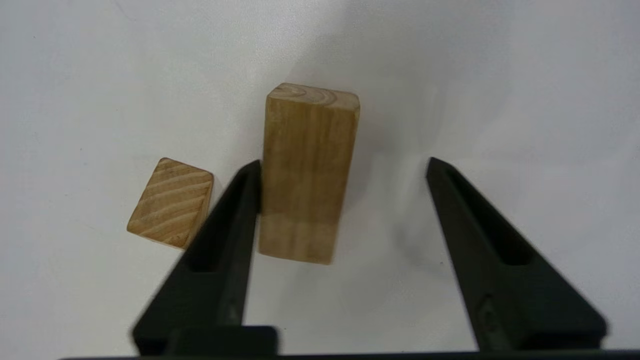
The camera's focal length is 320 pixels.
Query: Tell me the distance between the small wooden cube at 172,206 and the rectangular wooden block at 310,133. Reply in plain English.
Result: I'd say 0.073 m.
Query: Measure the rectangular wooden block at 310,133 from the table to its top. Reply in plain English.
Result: I'd say 0.030 m.
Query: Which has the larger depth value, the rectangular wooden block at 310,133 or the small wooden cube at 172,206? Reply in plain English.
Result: It's the small wooden cube.
